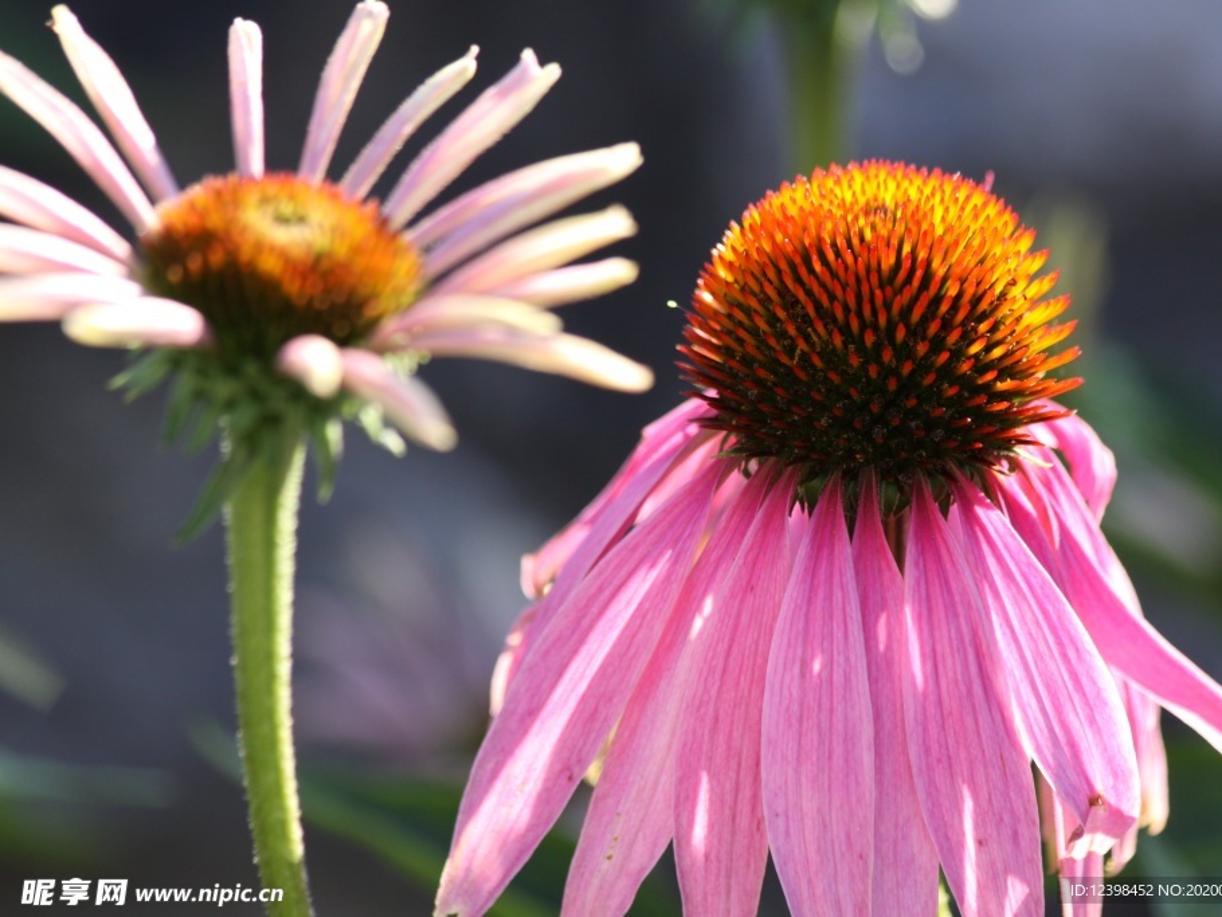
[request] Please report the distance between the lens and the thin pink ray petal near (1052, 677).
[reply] 7.8in
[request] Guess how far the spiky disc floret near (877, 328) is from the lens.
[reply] 8.6in
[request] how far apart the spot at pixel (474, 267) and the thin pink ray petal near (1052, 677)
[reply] 2.4in
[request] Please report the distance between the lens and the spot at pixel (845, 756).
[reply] 7.6in
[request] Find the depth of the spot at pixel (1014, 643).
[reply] 7.9in
